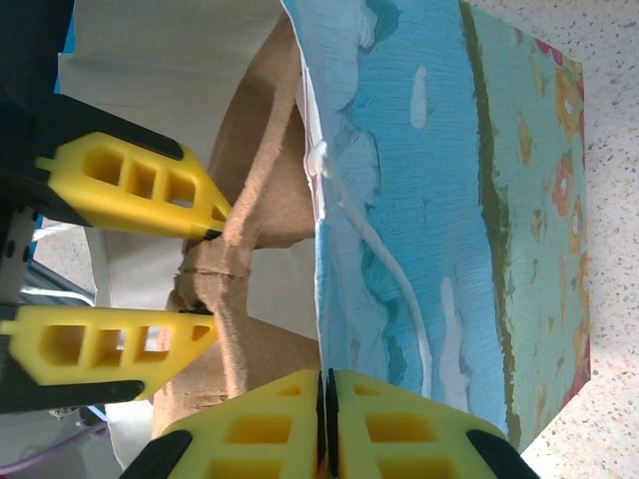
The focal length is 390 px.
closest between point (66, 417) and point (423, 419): point (423, 419)
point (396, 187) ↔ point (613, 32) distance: 313 millimetres
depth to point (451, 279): 142 millimetres
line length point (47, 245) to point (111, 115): 643 millimetres
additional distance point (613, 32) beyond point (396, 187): 183 millimetres
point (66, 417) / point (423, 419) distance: 694 millimetres
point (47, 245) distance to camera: 629 millimetres
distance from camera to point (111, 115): 114 millimetres
